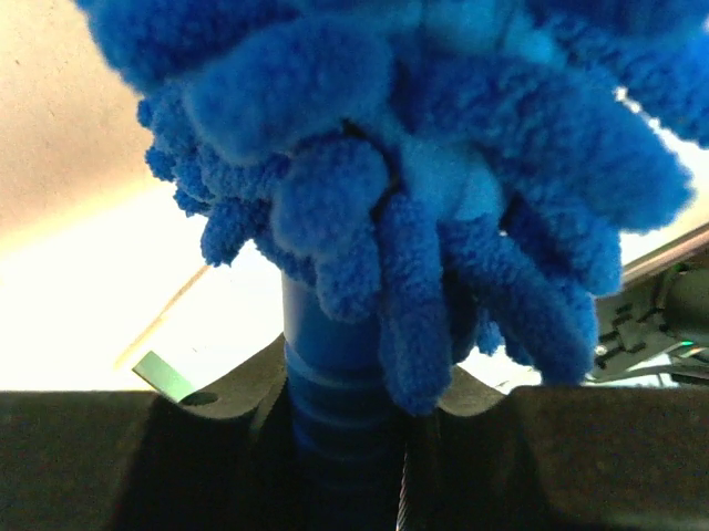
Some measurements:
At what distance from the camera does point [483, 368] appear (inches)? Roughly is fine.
15 inches
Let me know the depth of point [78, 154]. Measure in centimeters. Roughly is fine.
31 centimeters
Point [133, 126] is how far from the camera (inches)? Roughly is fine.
12 inches
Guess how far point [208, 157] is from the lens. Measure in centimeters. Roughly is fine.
6 centimeters
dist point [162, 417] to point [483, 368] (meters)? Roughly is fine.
0.36 meters
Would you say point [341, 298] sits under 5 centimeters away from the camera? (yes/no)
No
